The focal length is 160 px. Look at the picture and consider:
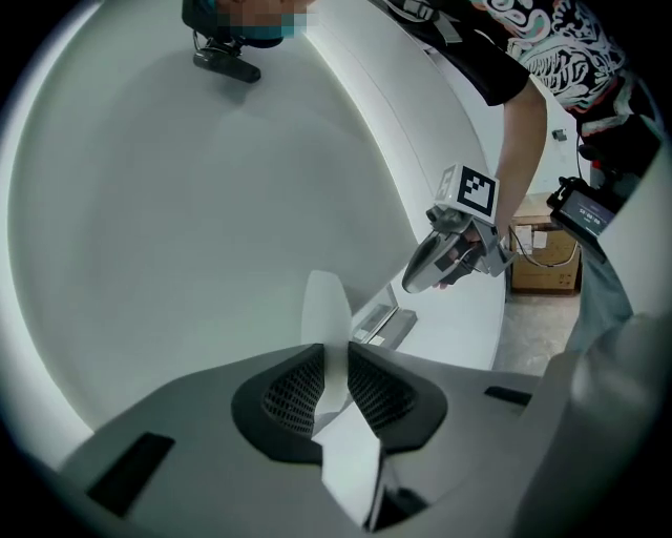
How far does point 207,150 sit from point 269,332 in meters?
0.27

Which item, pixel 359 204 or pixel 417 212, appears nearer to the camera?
pixel 359 204

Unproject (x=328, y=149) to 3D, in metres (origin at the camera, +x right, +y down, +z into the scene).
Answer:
(-0.013, -0.222, 0.256)

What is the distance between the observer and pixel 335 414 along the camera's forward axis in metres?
0.36

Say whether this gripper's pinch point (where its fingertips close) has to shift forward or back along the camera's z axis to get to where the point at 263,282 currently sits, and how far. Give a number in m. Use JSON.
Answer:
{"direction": "forward", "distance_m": 0.091}

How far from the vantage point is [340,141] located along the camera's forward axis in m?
0.27

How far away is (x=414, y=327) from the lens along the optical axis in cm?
53.3

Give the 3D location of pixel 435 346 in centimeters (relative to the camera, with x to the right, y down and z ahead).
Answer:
(31.6, 24.6, 42.6)

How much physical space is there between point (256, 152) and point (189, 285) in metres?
0.21

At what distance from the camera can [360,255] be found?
0.927ft

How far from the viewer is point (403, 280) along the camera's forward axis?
230 millimetres

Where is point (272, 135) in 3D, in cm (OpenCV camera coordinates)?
(-10.2, -21.7, 20.2)

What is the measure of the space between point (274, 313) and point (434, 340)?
1.644ft

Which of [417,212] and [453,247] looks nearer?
[453,247]

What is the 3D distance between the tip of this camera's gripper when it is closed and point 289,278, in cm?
13.6

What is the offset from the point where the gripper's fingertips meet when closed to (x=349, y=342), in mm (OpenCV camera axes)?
(2, -2, -4)

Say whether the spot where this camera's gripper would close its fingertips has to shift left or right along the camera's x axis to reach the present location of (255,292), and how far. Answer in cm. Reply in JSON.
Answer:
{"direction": "left", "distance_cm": 11.3}

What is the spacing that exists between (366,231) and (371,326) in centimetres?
41.2

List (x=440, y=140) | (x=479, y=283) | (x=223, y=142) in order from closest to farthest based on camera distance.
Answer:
(x=223, y=142), (x=440, y=140), (x=479, y=283)

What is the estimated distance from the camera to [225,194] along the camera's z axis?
175 mm

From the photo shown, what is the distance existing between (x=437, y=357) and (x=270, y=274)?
50.3 centimetres

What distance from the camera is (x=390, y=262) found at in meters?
0.32

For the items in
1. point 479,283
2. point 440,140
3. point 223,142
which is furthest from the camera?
point 479,283

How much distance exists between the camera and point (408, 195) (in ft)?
1.34

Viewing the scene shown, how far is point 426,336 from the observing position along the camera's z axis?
0.47 meters

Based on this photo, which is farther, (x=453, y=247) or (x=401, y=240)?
(x=401, y=240)

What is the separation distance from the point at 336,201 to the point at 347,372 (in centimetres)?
24.9
